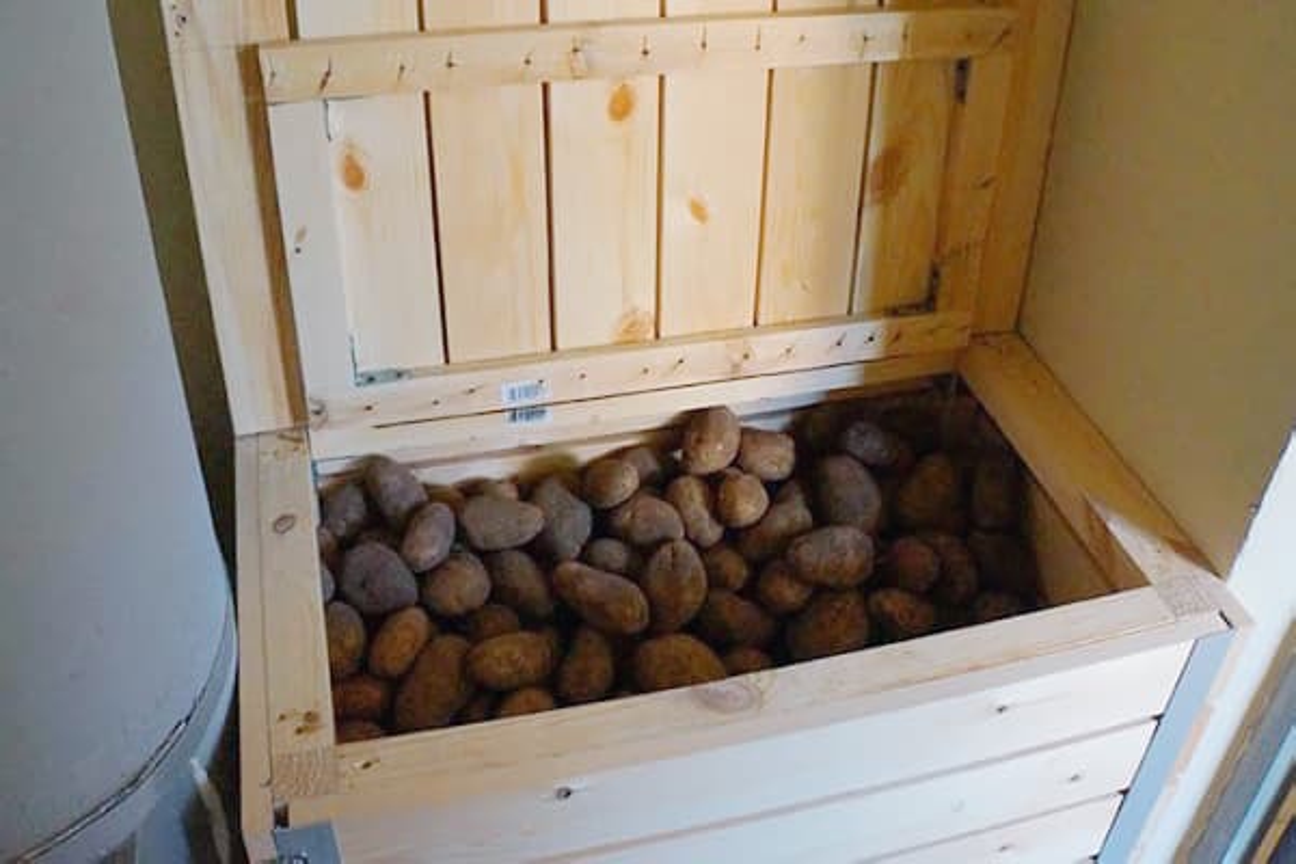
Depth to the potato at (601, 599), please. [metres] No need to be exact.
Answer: about 1.9 m
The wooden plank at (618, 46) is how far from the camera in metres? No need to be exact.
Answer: about 1.8 m
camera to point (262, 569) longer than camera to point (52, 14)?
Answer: yes
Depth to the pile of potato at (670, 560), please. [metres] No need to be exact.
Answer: about 1.9 m
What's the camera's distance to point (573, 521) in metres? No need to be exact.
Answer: about 2.0 m
